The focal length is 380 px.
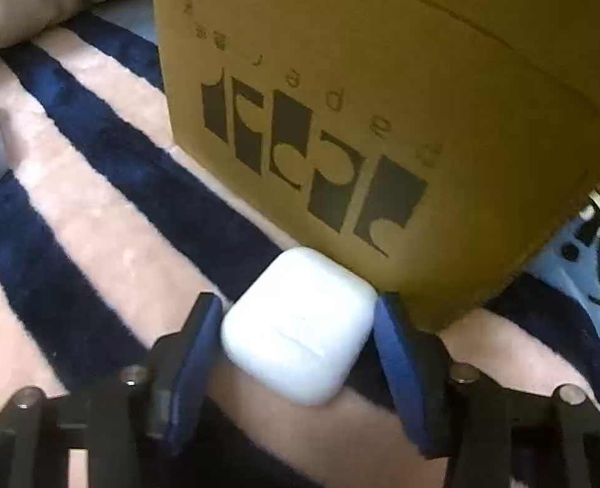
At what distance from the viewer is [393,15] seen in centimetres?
6.5

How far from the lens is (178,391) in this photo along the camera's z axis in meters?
0.080

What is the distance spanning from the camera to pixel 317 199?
0.126 m

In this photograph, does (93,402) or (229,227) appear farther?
(229,227)

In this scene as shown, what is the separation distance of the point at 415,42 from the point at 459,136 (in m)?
0.022

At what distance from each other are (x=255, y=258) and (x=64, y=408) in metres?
0.093

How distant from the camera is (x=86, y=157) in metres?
0.166

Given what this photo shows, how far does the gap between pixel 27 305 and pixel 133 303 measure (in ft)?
0.148

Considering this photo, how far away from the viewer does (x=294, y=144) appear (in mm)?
115

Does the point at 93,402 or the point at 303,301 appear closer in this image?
the point at 93,402

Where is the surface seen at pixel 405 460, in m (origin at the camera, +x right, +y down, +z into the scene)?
(0.034, 0.073, 0.109)

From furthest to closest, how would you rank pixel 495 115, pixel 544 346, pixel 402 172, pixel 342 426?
pixel 544 346, pixel 342 426, pixel 402 172, pixel 495 115

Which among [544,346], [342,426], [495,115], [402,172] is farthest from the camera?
[544,346]

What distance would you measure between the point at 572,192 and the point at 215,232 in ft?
0.418

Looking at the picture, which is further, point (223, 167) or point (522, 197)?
point (223, 167)

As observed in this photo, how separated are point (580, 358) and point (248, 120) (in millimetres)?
181

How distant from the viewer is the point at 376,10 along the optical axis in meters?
0.066

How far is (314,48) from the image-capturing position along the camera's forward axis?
0.276ft

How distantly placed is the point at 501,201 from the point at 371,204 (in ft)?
0.131

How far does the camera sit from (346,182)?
0.111 meters

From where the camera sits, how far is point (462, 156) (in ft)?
0.257

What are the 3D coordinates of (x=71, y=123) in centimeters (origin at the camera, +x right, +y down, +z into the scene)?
(-12.8, -6.4, 17.9)

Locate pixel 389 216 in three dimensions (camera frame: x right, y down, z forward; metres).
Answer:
(0.026, -0.008, 0.108)
